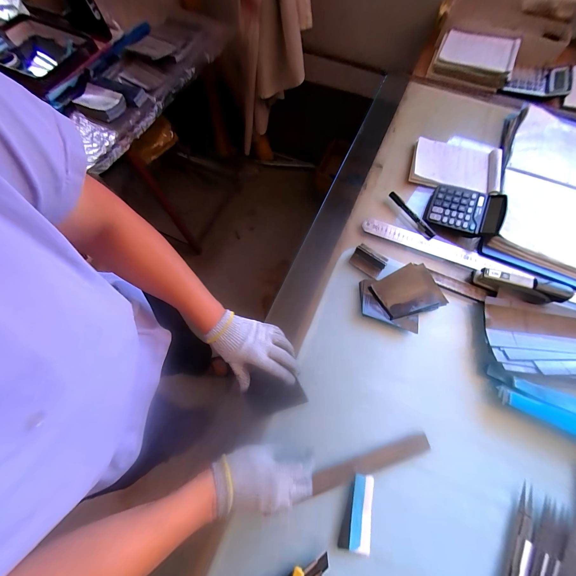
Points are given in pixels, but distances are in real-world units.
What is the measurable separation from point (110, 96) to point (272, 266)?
3.287 ft

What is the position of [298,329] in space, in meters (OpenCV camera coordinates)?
(0.021, 0.085, 0.514)

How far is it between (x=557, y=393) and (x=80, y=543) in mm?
715

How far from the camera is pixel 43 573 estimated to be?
0.740 feet

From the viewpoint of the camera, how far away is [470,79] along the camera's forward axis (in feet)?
2.755

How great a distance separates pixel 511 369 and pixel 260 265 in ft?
4.157

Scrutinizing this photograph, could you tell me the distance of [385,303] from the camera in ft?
1.636

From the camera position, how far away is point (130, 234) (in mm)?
322

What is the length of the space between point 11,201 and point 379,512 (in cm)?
59.8

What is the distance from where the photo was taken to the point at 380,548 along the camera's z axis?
0.391 meters

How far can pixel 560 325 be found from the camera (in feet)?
1.649

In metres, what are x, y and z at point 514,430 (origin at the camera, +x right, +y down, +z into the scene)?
(0.404, 0.253, 0.444)

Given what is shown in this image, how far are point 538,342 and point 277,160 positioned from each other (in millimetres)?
1630

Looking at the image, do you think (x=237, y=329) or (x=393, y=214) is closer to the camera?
(x=237, y=329)

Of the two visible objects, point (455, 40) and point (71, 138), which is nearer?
point (71, 138)

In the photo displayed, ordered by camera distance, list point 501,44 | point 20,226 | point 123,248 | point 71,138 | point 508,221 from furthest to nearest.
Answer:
point 501,44, point 508,221, point 123,248, point 71,138, point 20,226

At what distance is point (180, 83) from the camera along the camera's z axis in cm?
87.1

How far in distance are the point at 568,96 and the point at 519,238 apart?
713 mm

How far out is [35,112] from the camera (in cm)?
20.3

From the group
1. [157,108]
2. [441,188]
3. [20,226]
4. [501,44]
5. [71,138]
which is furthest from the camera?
[501,44]

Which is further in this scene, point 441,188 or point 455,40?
point 455,40

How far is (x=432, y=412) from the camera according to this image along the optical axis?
45.4cm

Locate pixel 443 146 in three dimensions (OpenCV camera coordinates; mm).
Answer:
(435, -398, 698)
